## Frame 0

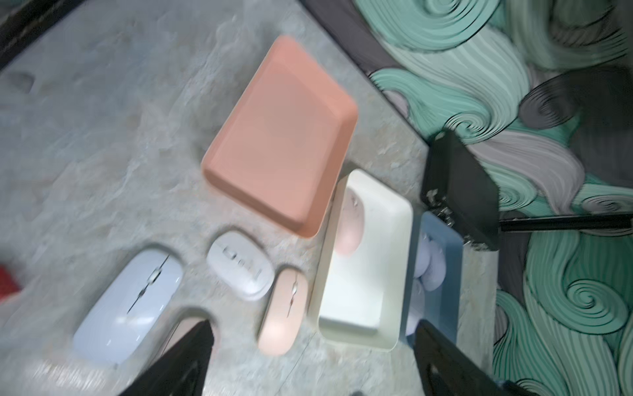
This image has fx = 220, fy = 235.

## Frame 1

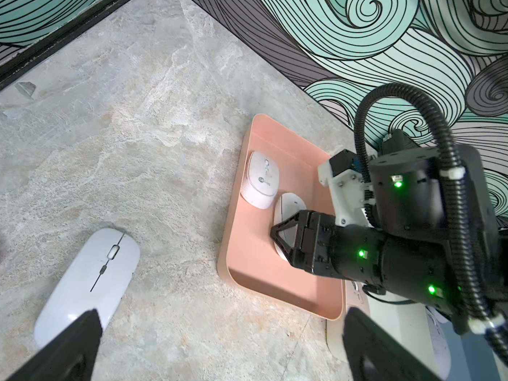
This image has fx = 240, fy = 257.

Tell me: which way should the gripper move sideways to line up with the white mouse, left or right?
Left.
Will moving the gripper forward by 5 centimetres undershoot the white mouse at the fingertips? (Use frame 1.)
Yes.
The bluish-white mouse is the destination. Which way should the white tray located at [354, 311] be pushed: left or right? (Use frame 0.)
Left.
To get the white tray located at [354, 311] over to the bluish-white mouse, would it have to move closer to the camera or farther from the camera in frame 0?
Closer.
